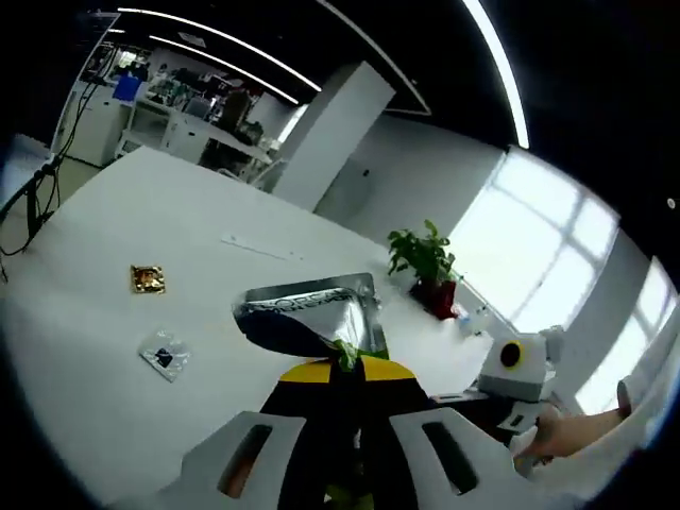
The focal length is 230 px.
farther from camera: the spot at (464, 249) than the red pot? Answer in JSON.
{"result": true}
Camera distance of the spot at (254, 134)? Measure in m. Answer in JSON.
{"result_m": 2.96}
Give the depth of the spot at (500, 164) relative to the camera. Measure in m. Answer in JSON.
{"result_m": 2.14}
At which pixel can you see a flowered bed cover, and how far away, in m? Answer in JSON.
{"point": null, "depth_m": null}
